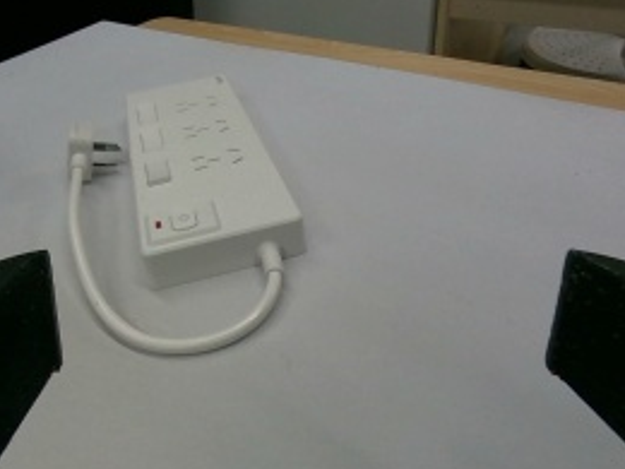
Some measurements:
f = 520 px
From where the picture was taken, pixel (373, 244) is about 29.3 centimeters away.
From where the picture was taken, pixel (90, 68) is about 53.0 centimeters away.
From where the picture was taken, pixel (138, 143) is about 34.6 centimeters away.
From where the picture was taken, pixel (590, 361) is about 9.2 centimeters away.
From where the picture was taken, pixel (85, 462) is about 19.5 centimeters away.
